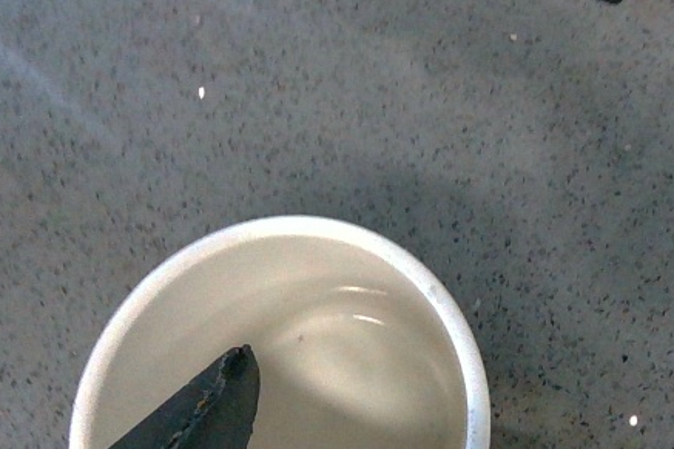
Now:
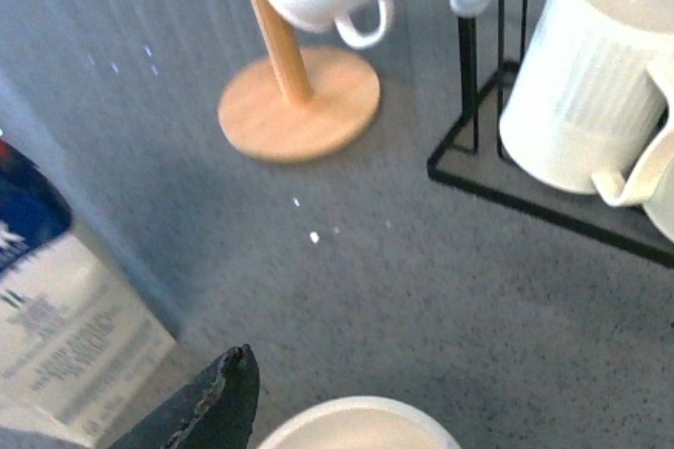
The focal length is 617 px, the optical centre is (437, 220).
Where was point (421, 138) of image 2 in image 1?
out of view
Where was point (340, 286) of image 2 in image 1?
[83, 6]
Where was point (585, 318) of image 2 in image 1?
[401, 34]
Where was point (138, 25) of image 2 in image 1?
out of view
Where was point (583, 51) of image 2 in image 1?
out of view
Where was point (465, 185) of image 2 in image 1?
out of view
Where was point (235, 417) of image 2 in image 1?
on the gripper
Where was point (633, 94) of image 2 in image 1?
out of view
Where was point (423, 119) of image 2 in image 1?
out of view
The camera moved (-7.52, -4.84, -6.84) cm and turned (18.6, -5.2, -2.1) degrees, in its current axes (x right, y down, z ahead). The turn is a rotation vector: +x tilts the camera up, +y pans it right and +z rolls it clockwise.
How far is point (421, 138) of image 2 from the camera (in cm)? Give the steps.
Match in image 1: out of view, so can't triangulate
Estimated depth ≈ 46.6 cm
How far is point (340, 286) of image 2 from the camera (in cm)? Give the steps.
Match in image 1: (83, 6)
Lens distortion: small
With the camera's turn undone = (83, 6) rotated by (-18.6, 5.2, 2.1) degrees = (175, 208)
Parallax in x = 175 - 340 = -165 px
Pixels from centre = 175 - 437 = -262 px
Depth = (focal length * move right - pixels from centre * move ahead) / parallax = (617 * (-7.52) - (-262) * (-6.84)) / (-165) = (-4639.84 - 1792.08) / (-165) = -6431.92 / (-165) = 39.0 cm
